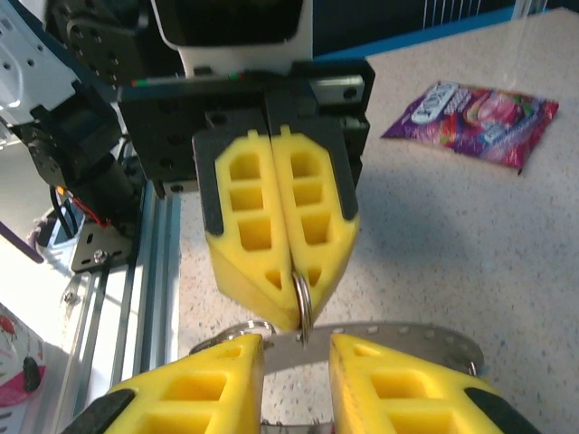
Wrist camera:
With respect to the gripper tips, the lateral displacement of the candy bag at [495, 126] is 226 mm to the right.
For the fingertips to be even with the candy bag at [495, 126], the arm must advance 332 mm.
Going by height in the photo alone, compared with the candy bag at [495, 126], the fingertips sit lower.
